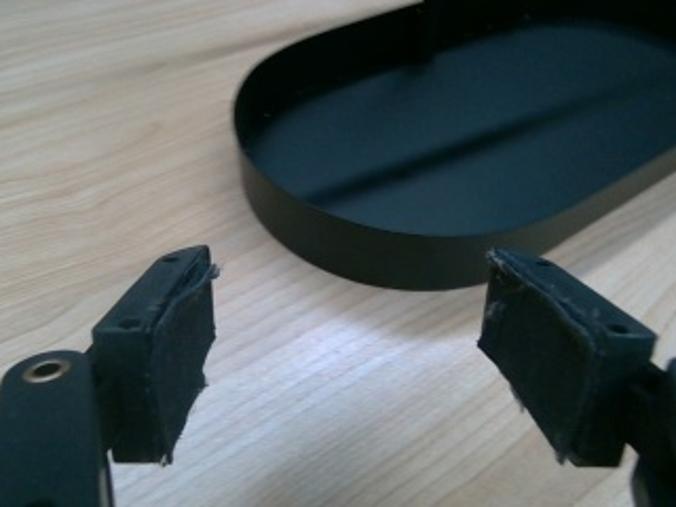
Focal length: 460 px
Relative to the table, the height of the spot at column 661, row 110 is 0.0 inches.
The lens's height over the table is 5.5 inches.
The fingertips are 1.8 inches off the table.
